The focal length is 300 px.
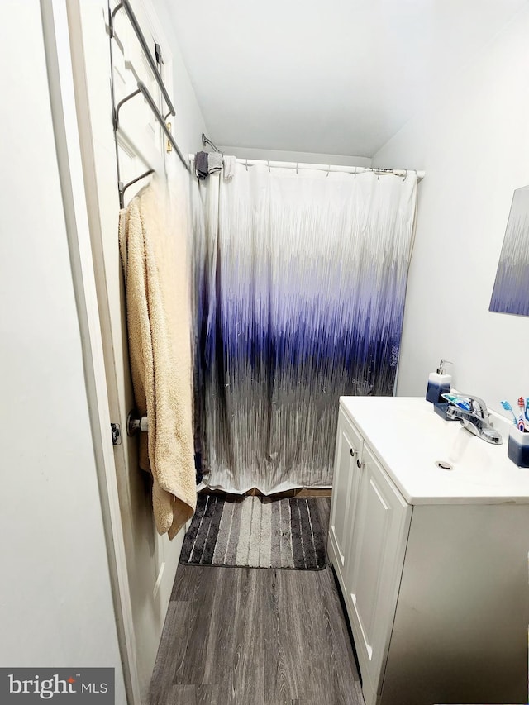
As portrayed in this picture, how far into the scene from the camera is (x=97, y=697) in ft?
2.10

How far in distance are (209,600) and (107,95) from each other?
1.84 metres

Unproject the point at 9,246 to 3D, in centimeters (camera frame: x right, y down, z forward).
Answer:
(-35, -15, 41)

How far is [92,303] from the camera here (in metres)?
0.61

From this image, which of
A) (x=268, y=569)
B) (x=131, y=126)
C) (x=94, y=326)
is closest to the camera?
(x=94, y=326)

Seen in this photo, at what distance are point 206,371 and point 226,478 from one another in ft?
2.39

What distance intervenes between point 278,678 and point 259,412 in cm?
113

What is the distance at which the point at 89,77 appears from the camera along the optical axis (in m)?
0.58

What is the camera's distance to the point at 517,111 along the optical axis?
1045mm

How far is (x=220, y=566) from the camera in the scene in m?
1.50

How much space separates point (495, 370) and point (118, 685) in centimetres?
154

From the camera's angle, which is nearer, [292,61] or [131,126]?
[131,126]

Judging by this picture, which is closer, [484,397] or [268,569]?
[484,397]

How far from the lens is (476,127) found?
1.22 m

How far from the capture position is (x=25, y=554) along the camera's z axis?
1.42 feet

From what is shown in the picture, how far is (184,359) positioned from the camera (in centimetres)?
110

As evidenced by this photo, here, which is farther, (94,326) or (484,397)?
(484,397)

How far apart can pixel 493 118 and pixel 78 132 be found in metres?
1.44

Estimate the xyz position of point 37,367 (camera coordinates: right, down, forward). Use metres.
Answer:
(-0.36, 0.02, 0.46)

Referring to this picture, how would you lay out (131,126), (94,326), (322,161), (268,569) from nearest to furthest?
(94,326), (131,126), (268,569), (322,161)

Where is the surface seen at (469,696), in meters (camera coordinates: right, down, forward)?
(0.65, 1.09, 0.93)

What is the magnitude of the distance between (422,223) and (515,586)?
157 cm

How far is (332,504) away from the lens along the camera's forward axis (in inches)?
58.9
